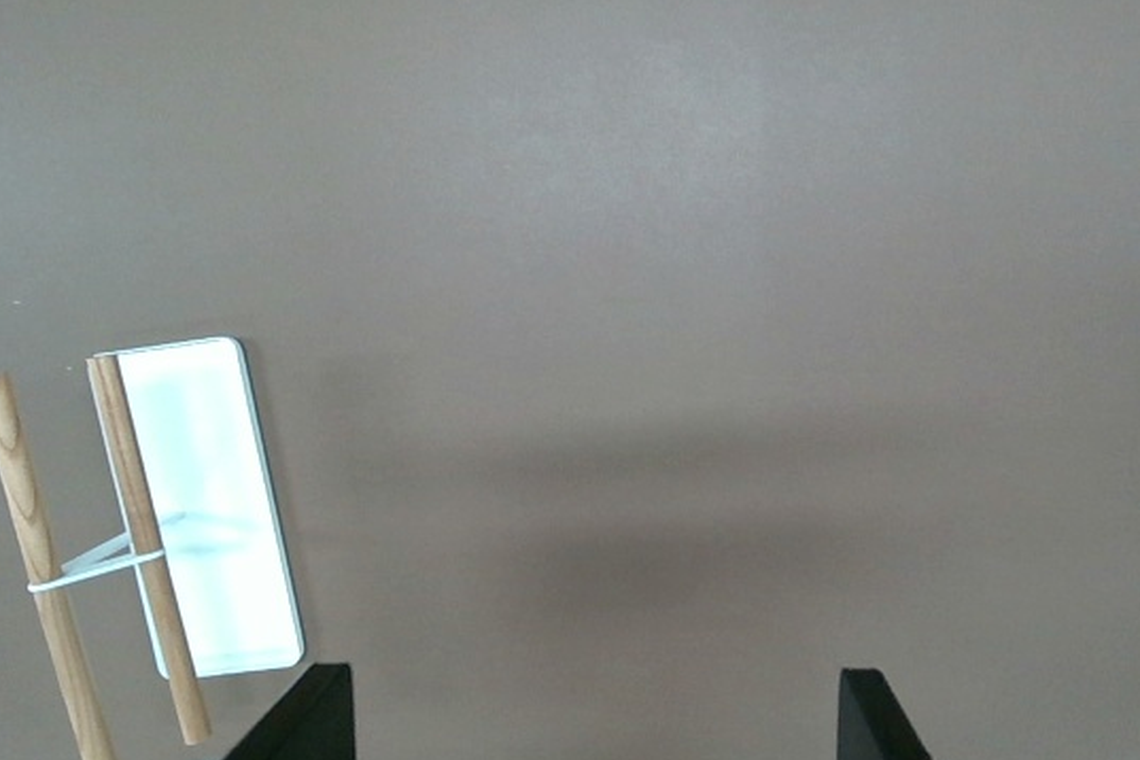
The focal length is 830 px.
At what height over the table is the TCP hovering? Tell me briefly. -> The tips are 39.6 centimeters up.
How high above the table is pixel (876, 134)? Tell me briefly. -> Its height is 0.0 centimeters.
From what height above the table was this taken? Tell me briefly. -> It's 54.9 centimeters up.
